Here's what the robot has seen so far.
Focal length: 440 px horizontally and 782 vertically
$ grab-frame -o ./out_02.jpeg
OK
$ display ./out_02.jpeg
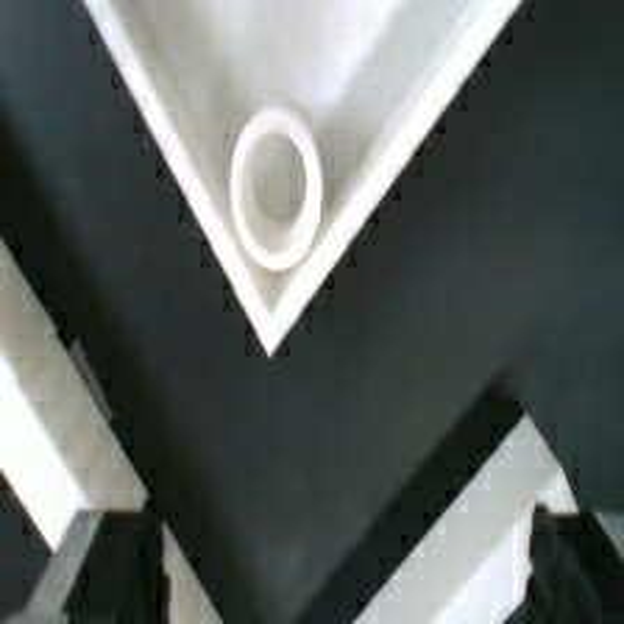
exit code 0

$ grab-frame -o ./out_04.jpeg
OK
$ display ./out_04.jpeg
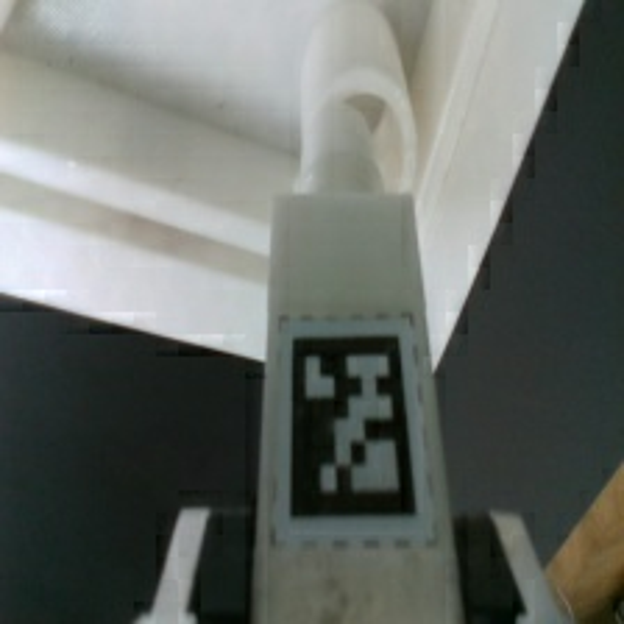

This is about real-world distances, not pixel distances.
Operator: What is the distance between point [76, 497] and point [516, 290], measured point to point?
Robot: 8.7 in
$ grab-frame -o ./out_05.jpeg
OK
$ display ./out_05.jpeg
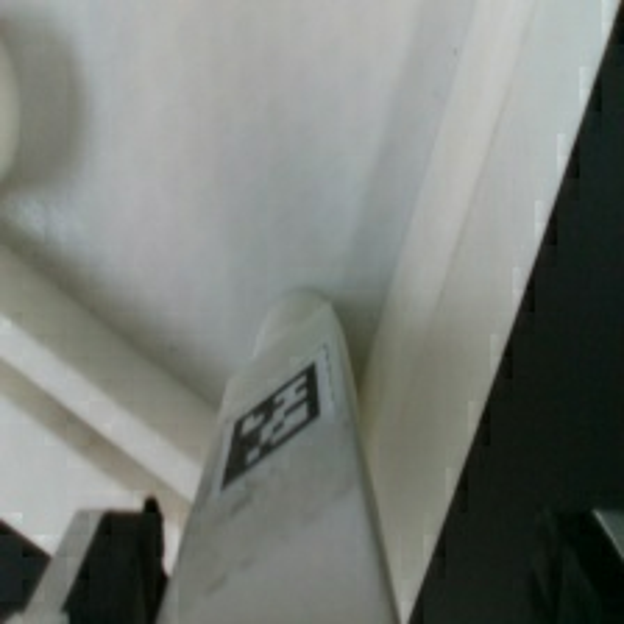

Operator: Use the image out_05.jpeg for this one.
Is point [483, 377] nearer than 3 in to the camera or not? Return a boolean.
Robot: false
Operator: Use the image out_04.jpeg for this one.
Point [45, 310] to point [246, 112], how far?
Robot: 3.9 in
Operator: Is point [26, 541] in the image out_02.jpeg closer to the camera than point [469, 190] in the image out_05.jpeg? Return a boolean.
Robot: false
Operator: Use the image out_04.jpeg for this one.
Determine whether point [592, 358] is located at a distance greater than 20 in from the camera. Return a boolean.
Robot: false
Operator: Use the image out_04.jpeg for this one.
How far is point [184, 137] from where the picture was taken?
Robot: 5.6 in
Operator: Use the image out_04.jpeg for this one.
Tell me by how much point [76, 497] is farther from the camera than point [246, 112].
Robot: 3.2 in
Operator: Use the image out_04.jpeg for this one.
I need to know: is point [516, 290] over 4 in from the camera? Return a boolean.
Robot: true
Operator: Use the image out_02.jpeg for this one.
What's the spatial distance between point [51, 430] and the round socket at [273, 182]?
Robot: 4.1 in
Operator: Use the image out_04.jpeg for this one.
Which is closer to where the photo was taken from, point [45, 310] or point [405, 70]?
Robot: point [405, 70]
